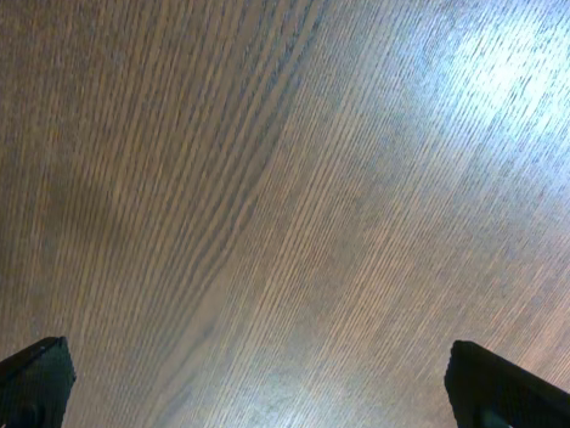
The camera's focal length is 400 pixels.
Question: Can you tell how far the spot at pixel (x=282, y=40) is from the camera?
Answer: Around 164 mm.

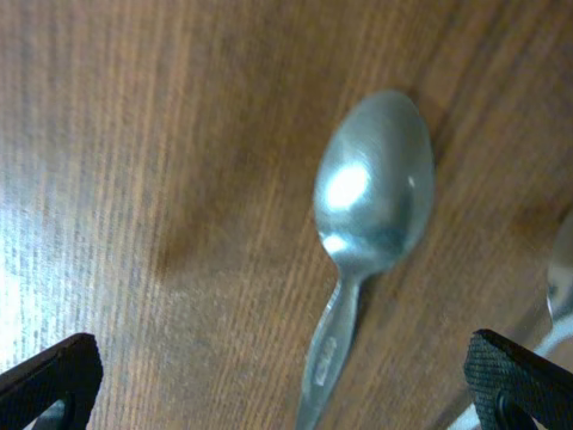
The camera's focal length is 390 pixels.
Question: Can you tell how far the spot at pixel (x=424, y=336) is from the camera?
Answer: Around 132 mm.

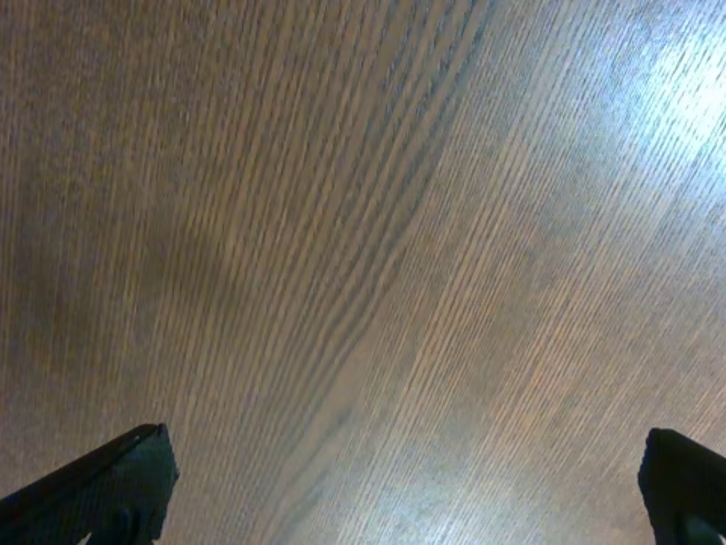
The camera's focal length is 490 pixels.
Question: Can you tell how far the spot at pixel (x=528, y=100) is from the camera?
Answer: Around 170 mm.

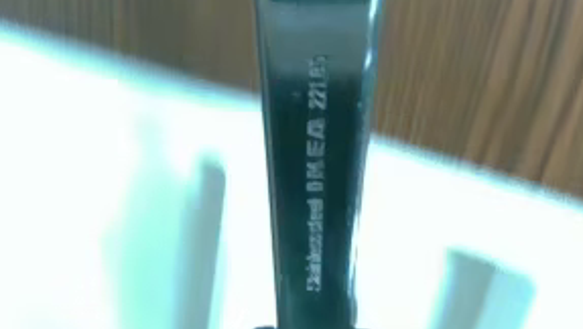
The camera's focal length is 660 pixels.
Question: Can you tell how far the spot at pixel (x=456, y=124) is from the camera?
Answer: Around 233 mm.

